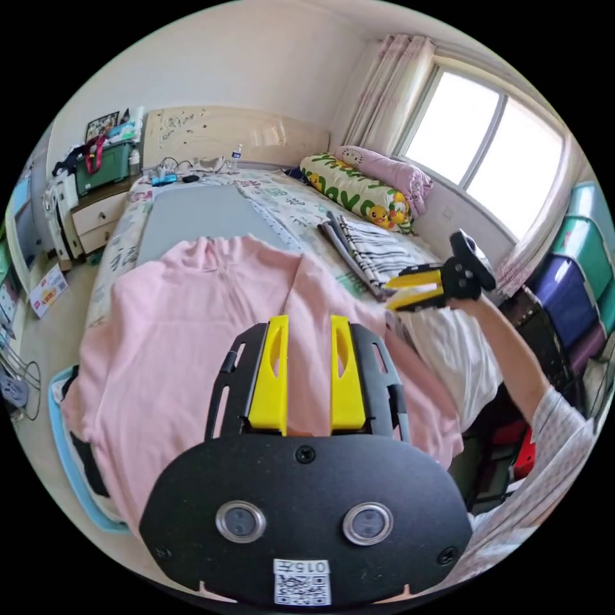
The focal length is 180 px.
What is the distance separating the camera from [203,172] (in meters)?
0.954

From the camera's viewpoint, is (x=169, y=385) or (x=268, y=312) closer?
(x=169, y=385)

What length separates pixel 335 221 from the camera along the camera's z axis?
688 mm

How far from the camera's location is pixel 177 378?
0.231 metres

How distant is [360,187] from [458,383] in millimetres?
1322

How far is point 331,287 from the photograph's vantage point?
1.444 ft

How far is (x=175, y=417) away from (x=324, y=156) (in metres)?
1.996

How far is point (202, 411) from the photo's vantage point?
21.0 centimetres

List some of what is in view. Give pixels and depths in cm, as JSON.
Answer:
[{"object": "bed", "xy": [289, 204], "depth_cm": 91.5}]

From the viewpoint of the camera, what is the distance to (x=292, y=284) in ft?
1.447

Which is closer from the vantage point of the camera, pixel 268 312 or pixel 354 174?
pixel 268 312

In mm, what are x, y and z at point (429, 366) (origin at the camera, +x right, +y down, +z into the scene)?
(278, 126, 356)

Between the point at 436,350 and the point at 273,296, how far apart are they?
39.8cm

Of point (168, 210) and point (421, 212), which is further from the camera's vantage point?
point (421, 212)

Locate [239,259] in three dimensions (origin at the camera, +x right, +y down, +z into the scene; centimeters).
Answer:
(-18.9, -14.3, 44.1)

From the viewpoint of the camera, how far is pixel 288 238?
620mm

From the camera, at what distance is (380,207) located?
3.418 ft

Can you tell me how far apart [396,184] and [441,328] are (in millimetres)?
1250
